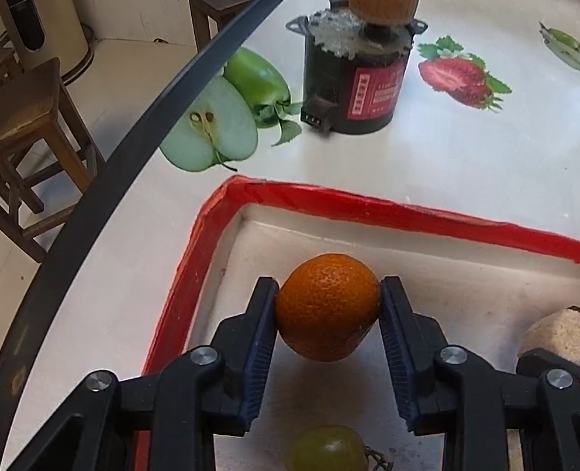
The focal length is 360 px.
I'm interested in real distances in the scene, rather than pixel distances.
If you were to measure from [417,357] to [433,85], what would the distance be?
20.8 cm

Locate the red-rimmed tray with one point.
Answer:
[404,215]

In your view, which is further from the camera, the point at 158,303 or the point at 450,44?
the point at 450,44

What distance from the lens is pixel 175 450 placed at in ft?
0.181

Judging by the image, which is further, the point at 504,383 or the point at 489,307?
the point at 489,307

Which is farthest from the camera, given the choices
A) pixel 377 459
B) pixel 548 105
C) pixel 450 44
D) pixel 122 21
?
pixel 122 21

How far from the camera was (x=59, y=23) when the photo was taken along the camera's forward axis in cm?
120.6

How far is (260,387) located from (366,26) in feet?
0.544

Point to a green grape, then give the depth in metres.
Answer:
(327,458), 0.101 metres

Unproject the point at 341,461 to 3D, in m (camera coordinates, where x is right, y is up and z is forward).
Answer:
(0.015, -0.075, 0.100)

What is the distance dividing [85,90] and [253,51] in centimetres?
162.2

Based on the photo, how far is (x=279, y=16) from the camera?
22.2cm

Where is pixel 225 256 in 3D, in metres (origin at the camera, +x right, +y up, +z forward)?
(-0.028, -0.009, 0.157)

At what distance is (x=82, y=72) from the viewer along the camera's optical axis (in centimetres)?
146.2

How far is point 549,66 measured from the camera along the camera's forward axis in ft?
0.796

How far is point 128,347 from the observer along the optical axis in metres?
0.132

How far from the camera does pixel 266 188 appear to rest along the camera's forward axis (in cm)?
14.5

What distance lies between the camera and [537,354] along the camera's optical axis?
0.329 feet

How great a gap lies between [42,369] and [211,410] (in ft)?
0.325
